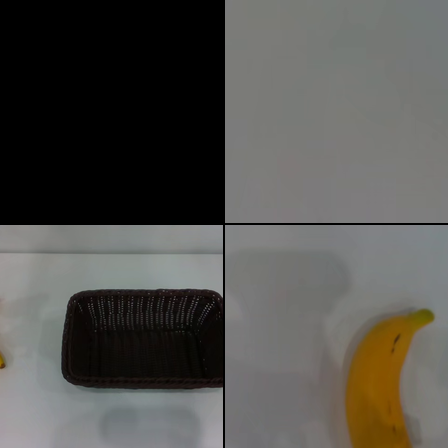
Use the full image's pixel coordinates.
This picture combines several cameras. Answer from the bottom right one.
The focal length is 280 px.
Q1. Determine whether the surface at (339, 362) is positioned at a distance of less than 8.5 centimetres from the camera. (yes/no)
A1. No.

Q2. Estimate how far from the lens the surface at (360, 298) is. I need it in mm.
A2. 216 millimetres.

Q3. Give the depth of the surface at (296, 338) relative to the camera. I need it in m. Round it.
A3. 0.19 metres.

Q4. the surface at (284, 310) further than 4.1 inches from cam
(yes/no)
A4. Yes.

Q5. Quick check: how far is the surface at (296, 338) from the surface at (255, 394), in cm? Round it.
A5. 5 centimetres.

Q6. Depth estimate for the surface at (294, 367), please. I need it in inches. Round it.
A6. 8 inches.

